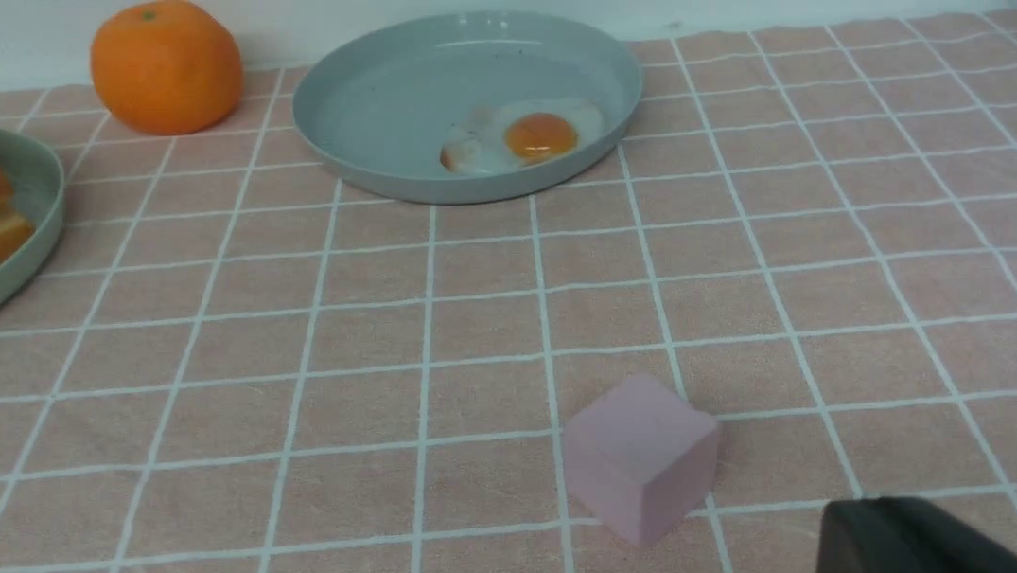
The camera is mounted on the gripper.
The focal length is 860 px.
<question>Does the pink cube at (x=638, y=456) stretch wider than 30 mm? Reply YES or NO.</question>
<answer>YES.</answer>
